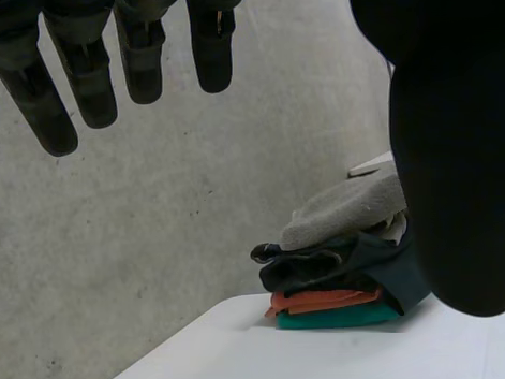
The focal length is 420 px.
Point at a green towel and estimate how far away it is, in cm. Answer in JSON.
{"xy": [377, 311], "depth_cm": 58.0}
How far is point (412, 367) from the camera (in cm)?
46.4
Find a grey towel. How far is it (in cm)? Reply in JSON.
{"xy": [364, 201], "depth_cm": 54.5}
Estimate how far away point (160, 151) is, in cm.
87.6
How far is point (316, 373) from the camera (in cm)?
51.6
